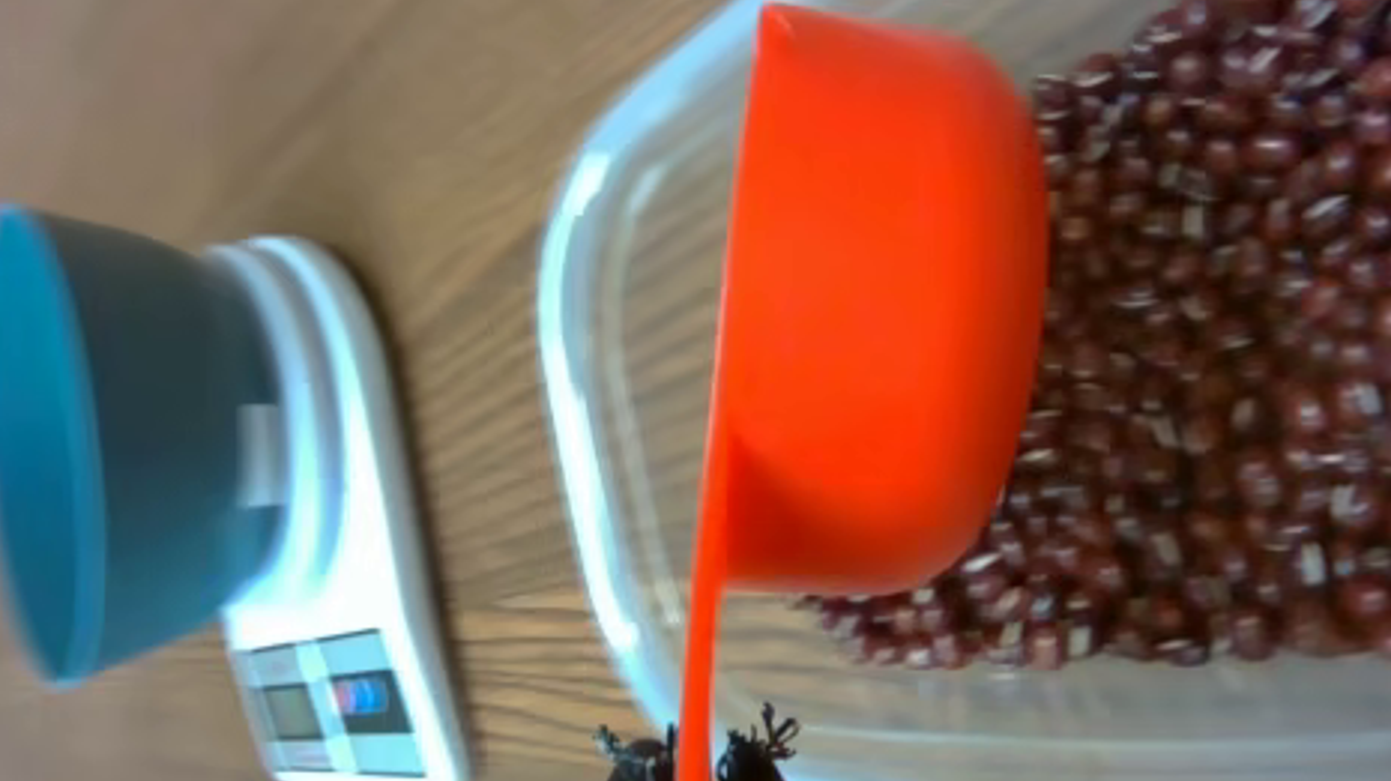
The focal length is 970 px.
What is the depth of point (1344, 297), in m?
0.130
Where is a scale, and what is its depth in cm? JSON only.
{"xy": [330, 623], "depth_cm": 36.5}
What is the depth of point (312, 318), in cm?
34.2
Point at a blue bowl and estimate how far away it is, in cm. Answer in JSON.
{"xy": [118, 357], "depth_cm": 28.6}
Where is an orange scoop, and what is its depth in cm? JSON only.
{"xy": [883, 288], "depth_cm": 9.9}
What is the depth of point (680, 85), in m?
0.147
